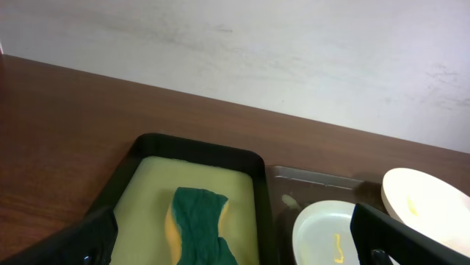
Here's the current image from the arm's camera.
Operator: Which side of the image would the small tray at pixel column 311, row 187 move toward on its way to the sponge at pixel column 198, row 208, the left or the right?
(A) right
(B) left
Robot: B
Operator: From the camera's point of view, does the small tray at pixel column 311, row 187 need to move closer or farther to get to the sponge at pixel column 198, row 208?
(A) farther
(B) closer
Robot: B
